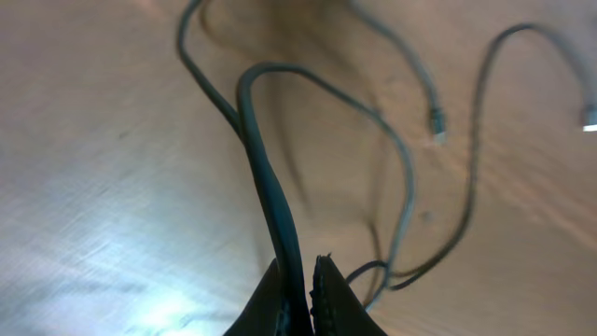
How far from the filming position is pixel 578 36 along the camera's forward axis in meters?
0.352

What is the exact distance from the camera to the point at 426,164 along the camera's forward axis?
0.291m

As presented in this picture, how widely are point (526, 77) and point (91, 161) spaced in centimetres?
41.9

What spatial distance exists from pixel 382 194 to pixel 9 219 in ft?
0.896

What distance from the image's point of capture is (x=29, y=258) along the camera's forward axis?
19.4cm

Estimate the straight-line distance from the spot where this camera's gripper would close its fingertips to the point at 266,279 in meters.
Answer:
0.021

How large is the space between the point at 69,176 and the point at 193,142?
0.269 ft

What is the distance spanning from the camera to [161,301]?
22.1cm

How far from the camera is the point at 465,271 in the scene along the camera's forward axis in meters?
0.315

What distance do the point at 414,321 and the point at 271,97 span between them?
0.254 metres

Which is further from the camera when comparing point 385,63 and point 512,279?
point 512,279

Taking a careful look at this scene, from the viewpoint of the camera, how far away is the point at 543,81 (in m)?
0.337

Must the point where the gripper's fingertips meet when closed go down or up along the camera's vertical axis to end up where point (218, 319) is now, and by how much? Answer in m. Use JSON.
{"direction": "down", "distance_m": 0.085}

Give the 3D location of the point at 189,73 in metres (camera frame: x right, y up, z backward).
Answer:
(-0.081, 0.069, -0.219)

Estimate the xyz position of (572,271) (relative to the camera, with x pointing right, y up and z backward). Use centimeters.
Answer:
(33.5, -12.8, -37.1)

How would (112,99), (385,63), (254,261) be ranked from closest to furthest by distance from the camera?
(112,99) → (254,261) → (385,63)

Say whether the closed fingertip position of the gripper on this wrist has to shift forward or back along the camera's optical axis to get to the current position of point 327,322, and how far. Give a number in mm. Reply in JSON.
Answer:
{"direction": "back", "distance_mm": 35}

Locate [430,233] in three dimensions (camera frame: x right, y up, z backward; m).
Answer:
(0.127, -0.065, -0.297)

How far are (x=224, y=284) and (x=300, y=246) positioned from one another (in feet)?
0.220

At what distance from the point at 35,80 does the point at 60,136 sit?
3.7 cm

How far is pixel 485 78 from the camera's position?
309 mm

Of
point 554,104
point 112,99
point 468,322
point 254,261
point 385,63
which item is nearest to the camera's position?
point 112,99

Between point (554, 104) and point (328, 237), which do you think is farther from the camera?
point (554, 104)

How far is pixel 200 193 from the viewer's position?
0.226m

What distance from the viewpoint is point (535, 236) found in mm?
347

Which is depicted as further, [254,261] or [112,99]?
[254,261]

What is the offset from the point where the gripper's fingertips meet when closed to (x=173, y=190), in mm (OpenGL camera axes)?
(-92, 17, -124)
